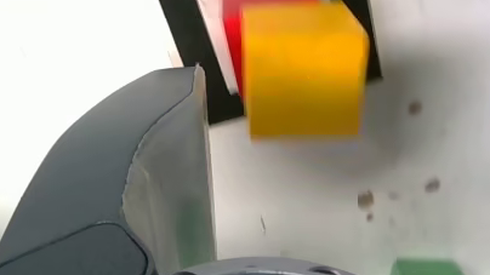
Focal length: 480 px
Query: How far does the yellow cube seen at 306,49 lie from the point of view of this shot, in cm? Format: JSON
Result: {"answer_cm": 16.1}
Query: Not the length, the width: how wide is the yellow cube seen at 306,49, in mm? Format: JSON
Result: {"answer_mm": 42}
